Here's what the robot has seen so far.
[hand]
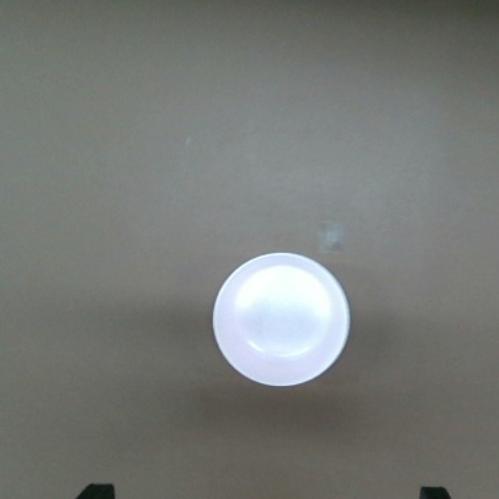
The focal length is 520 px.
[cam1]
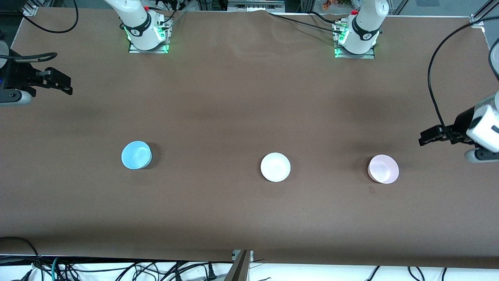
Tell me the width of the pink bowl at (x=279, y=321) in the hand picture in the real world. Around 5.0 inches across.
